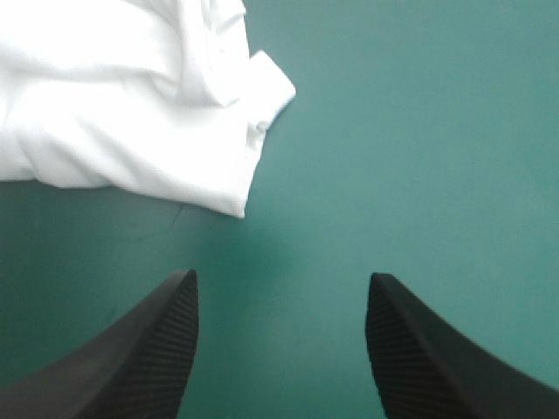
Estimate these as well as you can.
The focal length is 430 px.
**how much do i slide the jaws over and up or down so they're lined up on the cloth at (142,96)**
3.0 in to the left, 1.5 in up

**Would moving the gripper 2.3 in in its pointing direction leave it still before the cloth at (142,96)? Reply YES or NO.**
YES

